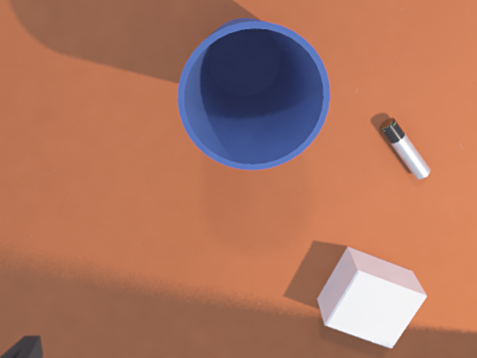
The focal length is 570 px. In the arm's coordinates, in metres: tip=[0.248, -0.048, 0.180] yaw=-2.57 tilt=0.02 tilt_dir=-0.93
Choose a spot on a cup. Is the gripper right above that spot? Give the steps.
Cup: pixel (254, 94)
Where the gripper would land: (245, 76)
Offset right in the picture ≈ 0.005 m
Offset up in the picture ≈ -0.012 m
Picture right, in the arm's axes = (cos(yaw), sin(yaw)) = (cos(-2.57), sin(-2.57)) = (-0.841, -0.541)
Picture up, in the arm's axes = (-sin(yaw), cos(yaw)) = (0.541, -0.841)
Move = offset right * picture right + offset up * picture up = 0.005 * (-0.841, -0.541) + (-0.012) * (0.541, -0.841) = (-0.011, 0.007) m
New position = tip + move = (0.248, -0.048) + (-0.011, 0.007) = (0.237, -0.041) m
Distance to move = sqrt((-0.011)^2 + 0.007^2) = 0.013 m
Lined up (within 0.02 m)? 0.013 < 0.02, so yes
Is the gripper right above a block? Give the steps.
Block: pixel (370, 298)
Where the gripper would land: (245, 76)
Offset right in the picture ≈ 0.084 m
Offset up in the picture ≈ -0.140 m
Picture right, in the arm's axes = (cos(yaw), sin(yaw)) = (cos(-2.57), sin(-2.57)) = (-0.841, -0.541)
Picture up, in the arm's axes = (-sin(yaw), cos(yaw)) = (0.541, -0.841)
Move = offset right * picture right + offset up * picture up = 0.084 * (-0.841, -0.541) + (-0.140) * (0.541, -0.841) = (-0.146, 0.072) m
New position = tip + move = (0.248, -0.048) + (-0.146, 0.072) = (0.102, 0.024) m
Distance to move = sqrt((-0.146)^2 + 0.072^2) = 0.163 m
Lined up (within 0.02 m)? 0.163 >= 0.02, so no
